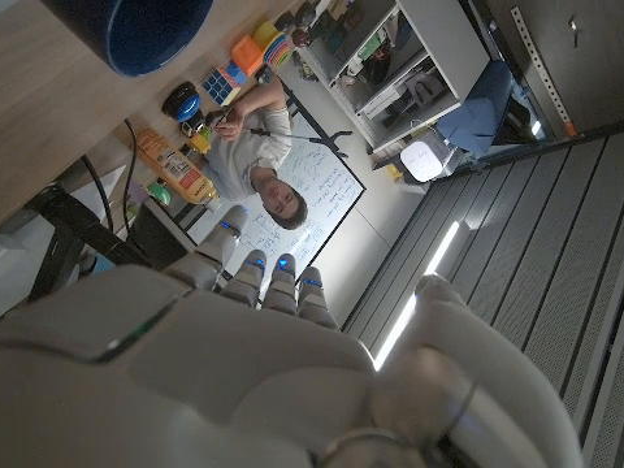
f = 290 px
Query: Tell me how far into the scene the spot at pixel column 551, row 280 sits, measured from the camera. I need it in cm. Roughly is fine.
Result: 130
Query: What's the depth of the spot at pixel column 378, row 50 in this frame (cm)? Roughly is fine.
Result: 186
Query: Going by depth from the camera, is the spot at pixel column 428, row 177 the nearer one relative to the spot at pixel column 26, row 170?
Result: no
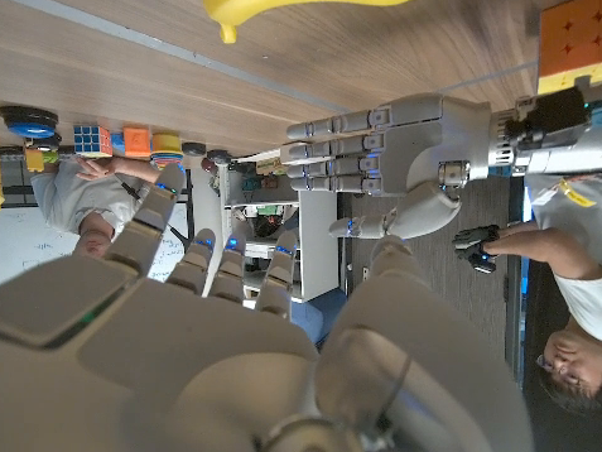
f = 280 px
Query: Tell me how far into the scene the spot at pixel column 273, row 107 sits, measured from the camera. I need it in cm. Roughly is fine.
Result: 46
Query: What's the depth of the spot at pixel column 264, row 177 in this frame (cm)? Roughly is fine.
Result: 230
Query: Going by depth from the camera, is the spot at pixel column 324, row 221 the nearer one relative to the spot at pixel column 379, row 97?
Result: no
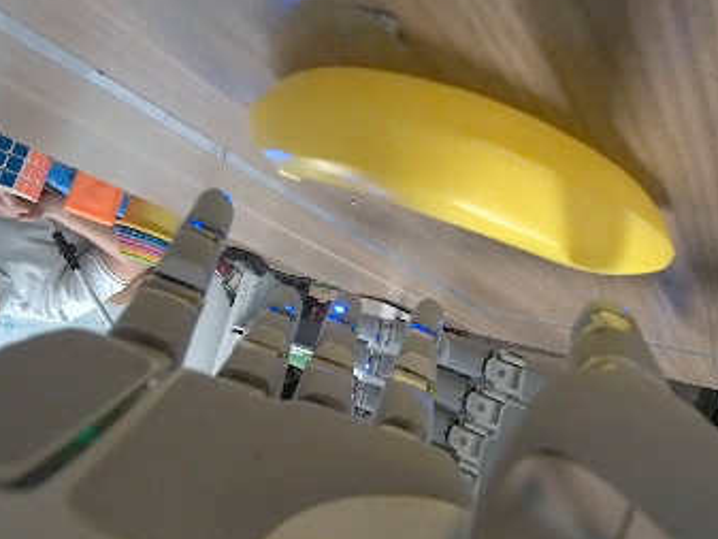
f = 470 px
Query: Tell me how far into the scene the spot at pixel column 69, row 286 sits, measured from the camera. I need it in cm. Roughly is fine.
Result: 122
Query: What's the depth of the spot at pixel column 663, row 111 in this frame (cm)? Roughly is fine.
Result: 12
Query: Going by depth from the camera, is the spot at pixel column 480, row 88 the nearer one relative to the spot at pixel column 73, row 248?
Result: yes
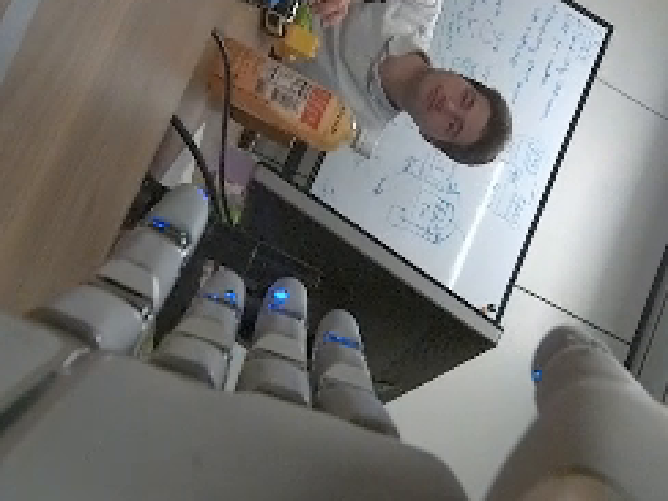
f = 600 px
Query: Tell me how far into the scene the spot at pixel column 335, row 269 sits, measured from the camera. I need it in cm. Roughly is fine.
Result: 79
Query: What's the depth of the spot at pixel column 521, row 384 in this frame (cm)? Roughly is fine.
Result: 222
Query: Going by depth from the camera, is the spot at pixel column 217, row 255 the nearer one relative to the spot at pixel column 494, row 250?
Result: yes
